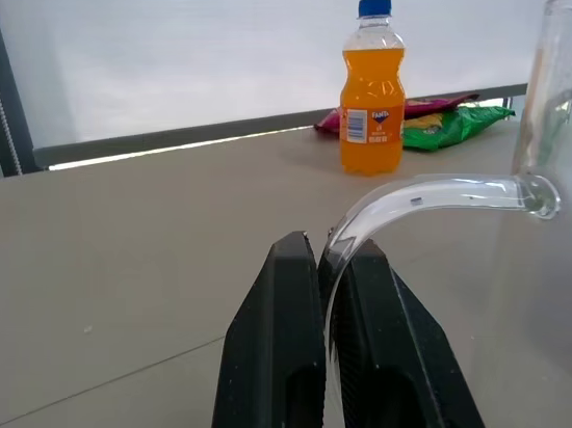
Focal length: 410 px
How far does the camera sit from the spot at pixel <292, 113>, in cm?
It's 77.8 centimeters away.
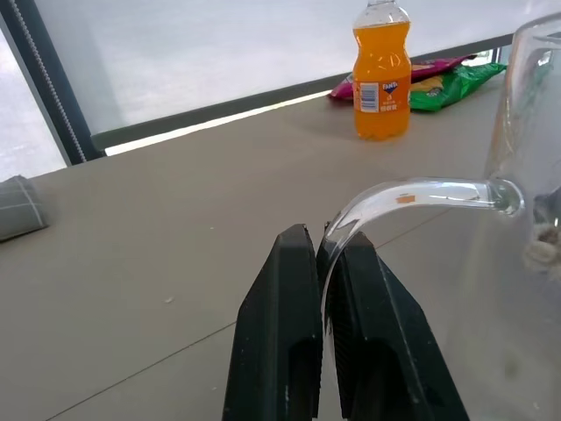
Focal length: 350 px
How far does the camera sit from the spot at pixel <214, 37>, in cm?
It's 63.5 centimeters away.
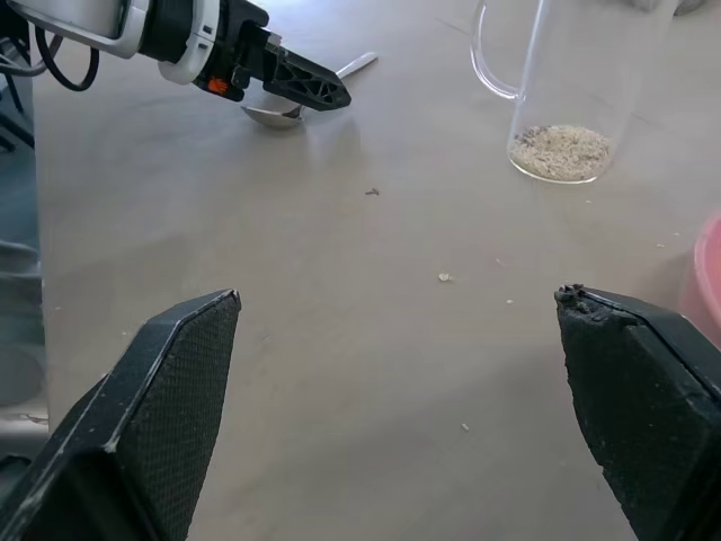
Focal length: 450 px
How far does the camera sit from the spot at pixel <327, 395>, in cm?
It's 17.7 centimeters away.
